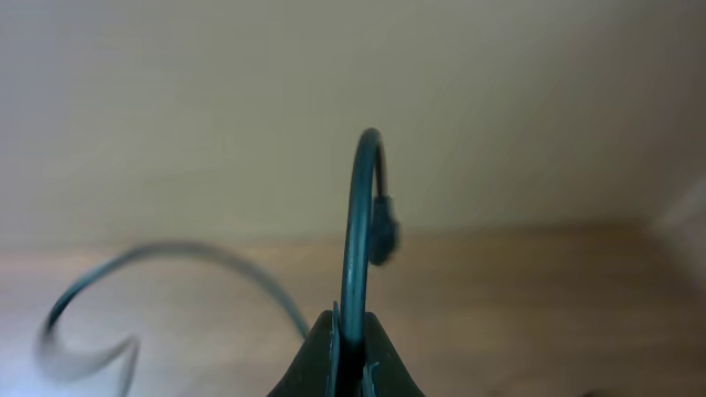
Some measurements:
**Say the depth of the point at (98, 125).**
39.8 centimeters.

**What's the distance to the point at (141, 326) from the camera position?**
46.8 centimeters.

**How far back from the lens is the point at (173, 237)?**
55.1 centimeters.

